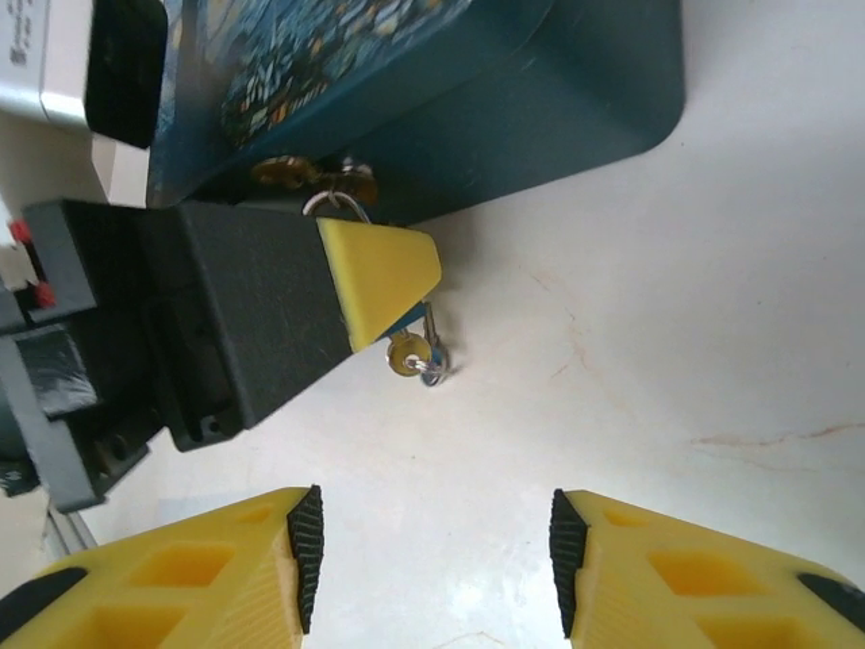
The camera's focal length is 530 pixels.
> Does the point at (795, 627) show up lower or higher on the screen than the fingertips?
lower
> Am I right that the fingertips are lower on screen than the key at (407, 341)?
yes
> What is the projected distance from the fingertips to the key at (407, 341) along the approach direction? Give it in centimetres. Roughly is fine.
8
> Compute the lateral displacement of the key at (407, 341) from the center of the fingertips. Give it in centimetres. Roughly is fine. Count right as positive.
-1
